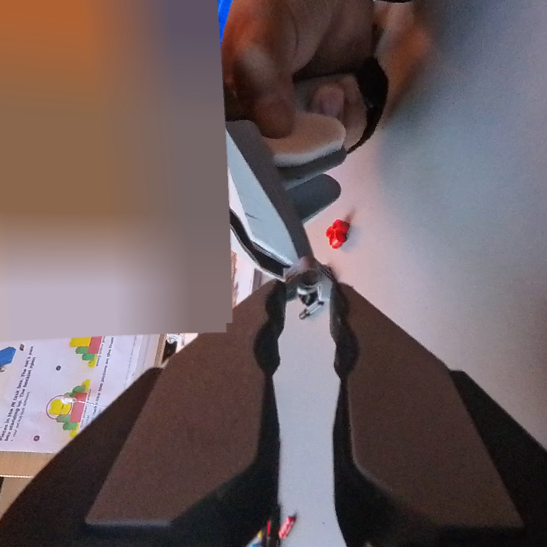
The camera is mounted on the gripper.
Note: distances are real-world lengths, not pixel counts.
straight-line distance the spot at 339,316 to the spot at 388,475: 5.3 centimeters
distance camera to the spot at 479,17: 19.9 centimeters
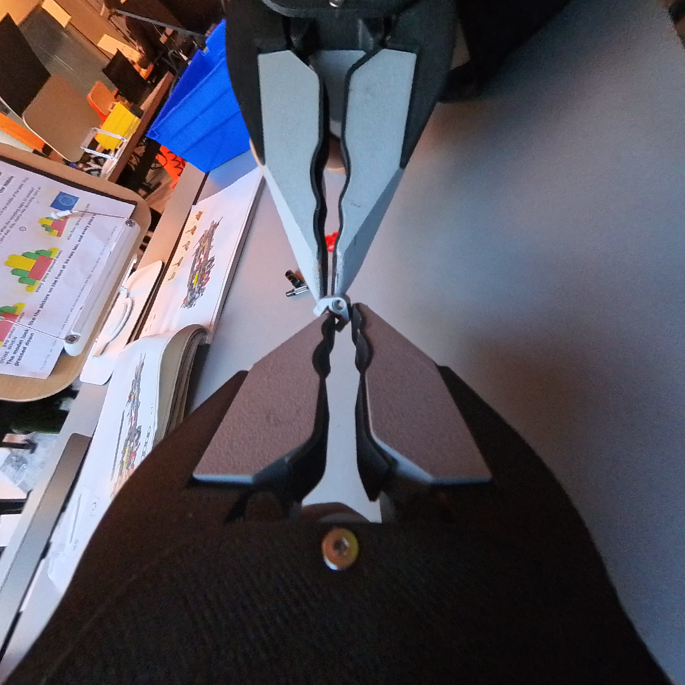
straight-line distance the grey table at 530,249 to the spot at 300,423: 15.4 centimeters
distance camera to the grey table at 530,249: 15.9 centimeters
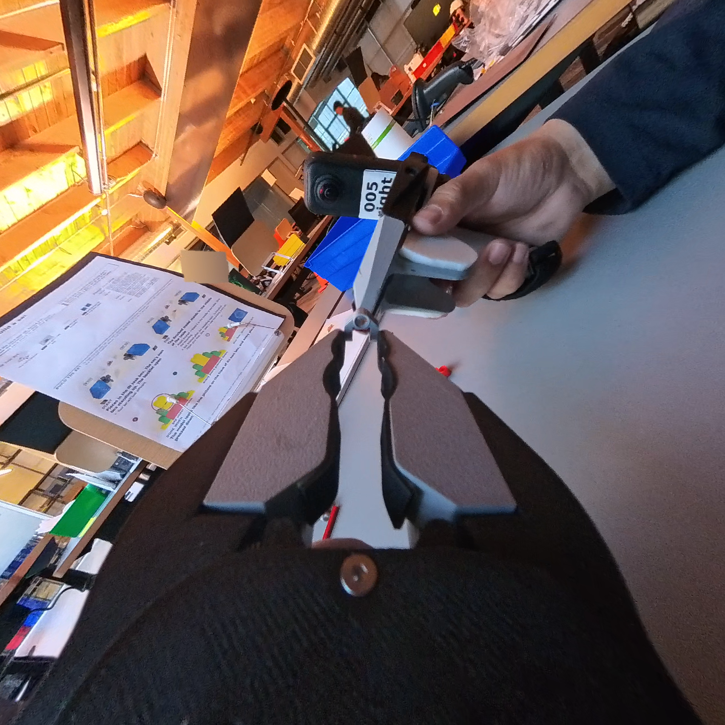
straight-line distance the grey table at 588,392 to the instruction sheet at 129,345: 61.4 centimeters
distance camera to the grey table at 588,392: 16.6 centimeters
